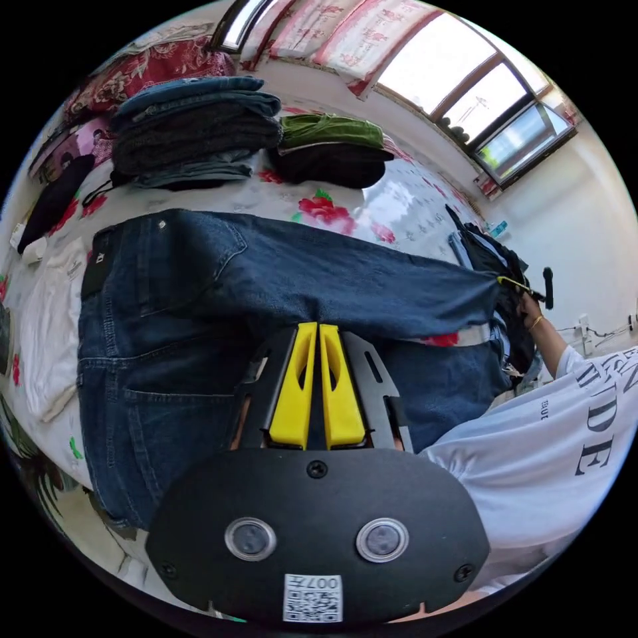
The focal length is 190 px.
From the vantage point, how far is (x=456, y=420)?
1.089 ft

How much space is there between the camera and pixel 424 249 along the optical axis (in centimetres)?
51.8

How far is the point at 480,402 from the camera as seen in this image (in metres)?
0.389

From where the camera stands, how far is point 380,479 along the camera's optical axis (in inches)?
1.67

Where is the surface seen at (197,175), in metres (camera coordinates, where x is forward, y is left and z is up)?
(0.276, 0.273, 0.328)

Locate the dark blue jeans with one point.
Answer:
[280, 273]

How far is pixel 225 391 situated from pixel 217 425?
0.139ft

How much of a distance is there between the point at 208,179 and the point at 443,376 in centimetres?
68.2

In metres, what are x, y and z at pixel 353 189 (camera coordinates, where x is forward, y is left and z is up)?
(0.488, -0.100, 0.420)

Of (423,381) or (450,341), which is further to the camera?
(450,341)

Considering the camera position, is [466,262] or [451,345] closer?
[451,345]

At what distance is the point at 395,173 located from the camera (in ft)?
2.345

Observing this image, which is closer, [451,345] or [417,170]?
[451,345]

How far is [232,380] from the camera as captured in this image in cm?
20.0

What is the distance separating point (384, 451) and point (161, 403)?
24.0cm

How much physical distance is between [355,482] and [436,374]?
1.288ft

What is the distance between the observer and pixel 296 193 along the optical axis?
1.273ft

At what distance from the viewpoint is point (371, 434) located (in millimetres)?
61
